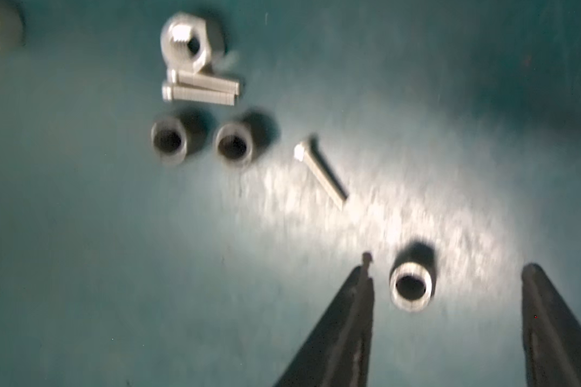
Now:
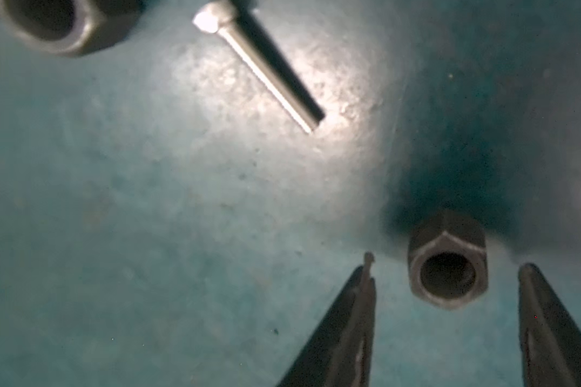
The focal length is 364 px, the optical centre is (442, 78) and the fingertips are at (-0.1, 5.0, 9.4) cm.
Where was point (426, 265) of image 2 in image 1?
[399, 281]
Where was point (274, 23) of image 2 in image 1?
[328, 149]
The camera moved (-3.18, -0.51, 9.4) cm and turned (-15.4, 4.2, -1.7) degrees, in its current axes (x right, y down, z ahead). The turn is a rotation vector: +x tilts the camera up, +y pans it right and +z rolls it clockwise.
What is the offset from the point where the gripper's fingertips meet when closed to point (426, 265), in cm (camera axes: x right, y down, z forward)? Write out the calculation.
Same point in image 1: (399, 281)
Lens distortion: small, but non-square pixels can throw off triangulation
Estimated depth ≈ 9.9 cm
Right of the camera ≈ -0.5 cm
Down from the camera ≈ 4.8 cm
From the fingertips = (right, down, depth) - fingertips = (-0.5, 4.8, 9.9) - (-0.1, 5.0, 9.4) = (-0.4, -0.2, 0.5) cm
Between the fingers? maybe
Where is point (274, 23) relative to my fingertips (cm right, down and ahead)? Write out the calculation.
Same point in image 1: (328, 149)
Lens distortion: small, but non-square pixels can throw off triangulation
Estimated depth ≈ 8.7 cm
Right of the camera = (x - centre x) · depth / focal length = (274 - 442) · 8.7 / 364 = -4.0 cm
Down from the camera = (y - centre y) · depth / focal length = (23 - 78) · 8.7 / 364 = -1.3 cm
From the fingertips = (right, down, depth) - fingertips = (-4.0, -1.3, 8.7) - (-0.1, 5.0, 9.4) = (-3.9, -6.3, -0.7) cm
Between the fingers? no
